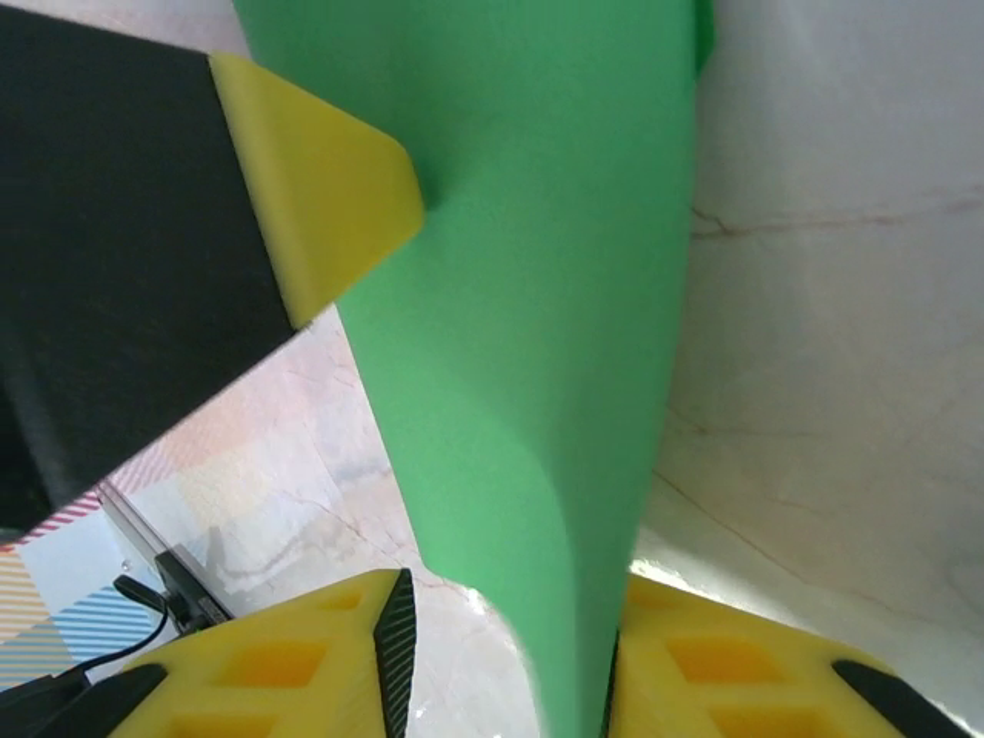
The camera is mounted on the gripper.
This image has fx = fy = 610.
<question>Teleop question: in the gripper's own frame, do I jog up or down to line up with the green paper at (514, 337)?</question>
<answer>up</answer>
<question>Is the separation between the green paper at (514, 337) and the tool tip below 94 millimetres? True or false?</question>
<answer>true</answer>
